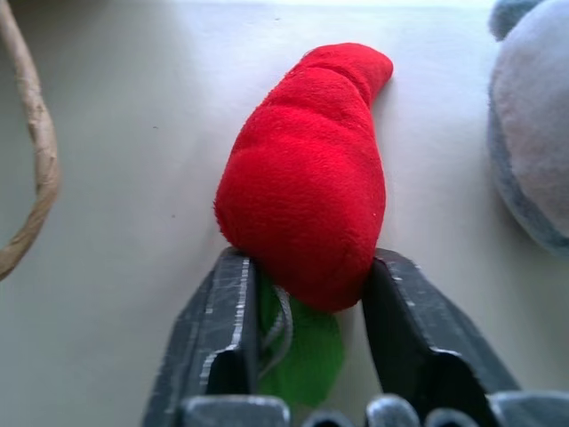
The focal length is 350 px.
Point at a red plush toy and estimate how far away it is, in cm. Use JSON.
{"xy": [300, 197], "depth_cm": 7.9}
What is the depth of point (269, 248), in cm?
7.9
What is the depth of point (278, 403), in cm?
5.4
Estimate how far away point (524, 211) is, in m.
0.100
